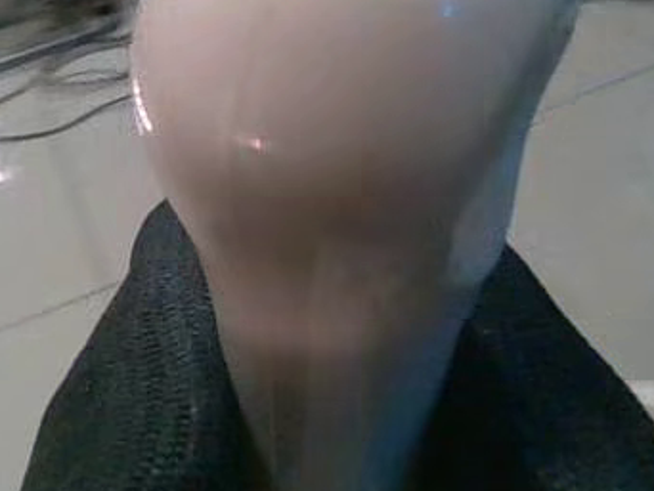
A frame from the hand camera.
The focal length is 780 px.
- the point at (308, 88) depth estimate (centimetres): 6.7
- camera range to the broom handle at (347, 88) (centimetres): 6.7
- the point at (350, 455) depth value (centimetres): 7.0
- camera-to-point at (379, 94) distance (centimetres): 6.7
